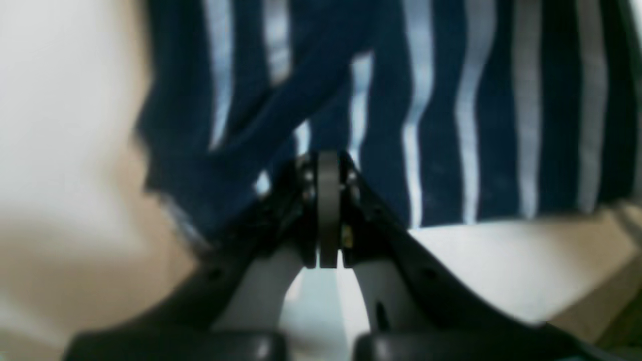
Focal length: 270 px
In three-dimensional space, how far apart are the t-shirt seen at (451, 125) and point (168, 51)?
A: 6.9 cm
B: 25.9 cm
C: 49.9 cm
D: 13.4 cm
D
What's the depth of point (416, 124) in this frame?
A: 8.9 cm
B: 5.8 cm
C: 13.7 cm
D: 3.8 cm
C
How far away from the viewer does point (40, 116) sit?
A: 29.2 cm
B: 6.5 cm
C: 17.7 cm
D: 10.7 cm
D
Quick one: depth of the t-shirt seen at (451, 125)?
A: 26.5 cm
B: 50.8 cm
C: 13.8 cm
C
Give me the depth of point (466, 274).
A: 14.6 cm
B: 26.9 cm
C: 49.5 cm
A
Compute the depth of point (551, 121) in camera coordinates.
A: 7.1 cm
B: 14.1 cm
B
Next: point (168, 51) or point (497, 244), which is closer to the camera?
A: point (497, 244)
B: point (168, 51)
B
